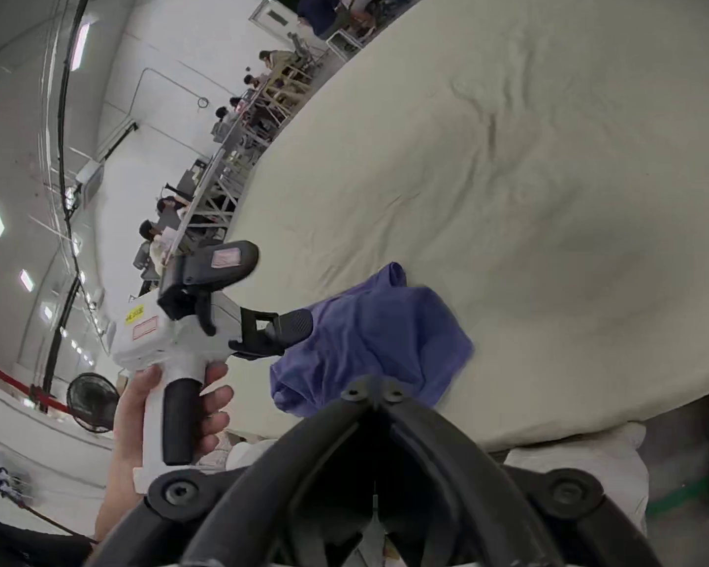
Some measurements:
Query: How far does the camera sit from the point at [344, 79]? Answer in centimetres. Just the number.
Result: 93.0
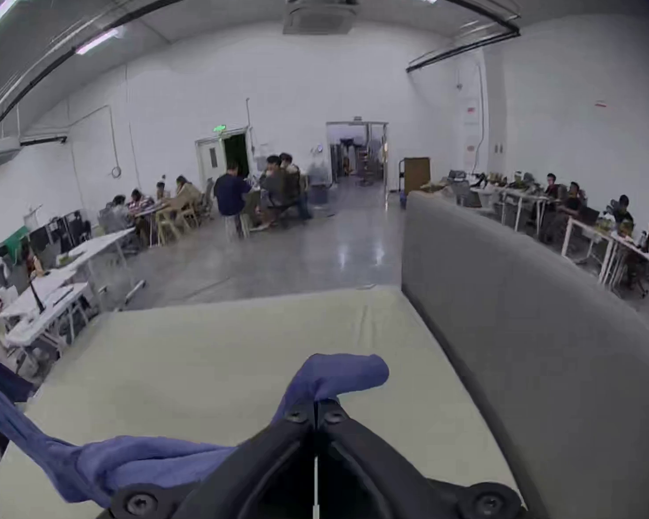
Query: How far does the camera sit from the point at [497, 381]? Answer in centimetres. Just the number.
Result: 54.3
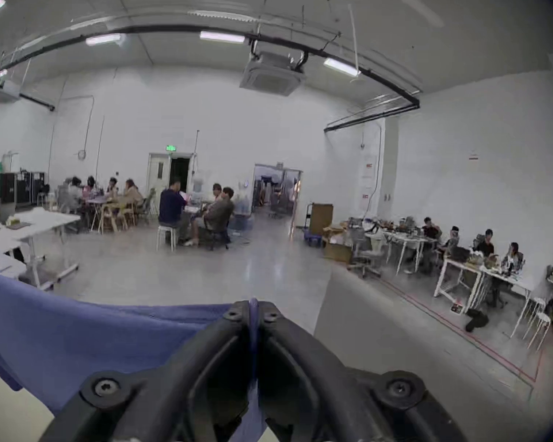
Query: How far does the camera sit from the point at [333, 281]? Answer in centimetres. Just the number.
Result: 103.3
